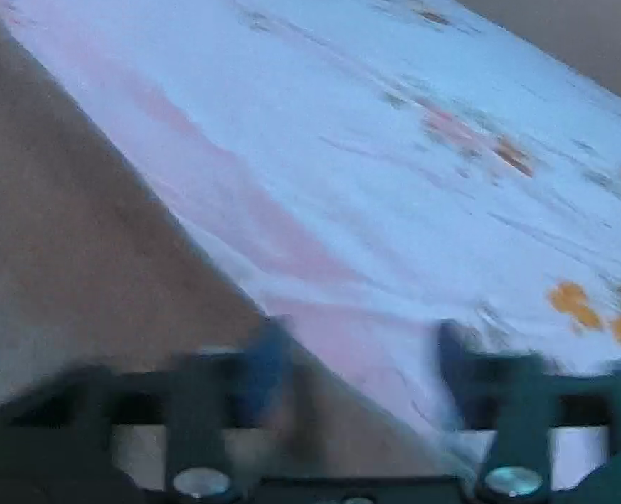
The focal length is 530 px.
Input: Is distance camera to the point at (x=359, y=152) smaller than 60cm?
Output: yes
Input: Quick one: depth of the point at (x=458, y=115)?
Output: 44.2cm
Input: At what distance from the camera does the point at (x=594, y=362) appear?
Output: 24.7cm
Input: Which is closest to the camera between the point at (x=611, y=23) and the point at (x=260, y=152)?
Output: the point at (x=260, y=152)
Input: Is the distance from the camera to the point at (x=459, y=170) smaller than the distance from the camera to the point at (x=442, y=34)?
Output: yes
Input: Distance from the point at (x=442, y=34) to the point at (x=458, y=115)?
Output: 29.4cm
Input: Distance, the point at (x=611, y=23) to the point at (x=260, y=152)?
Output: 118.1cm
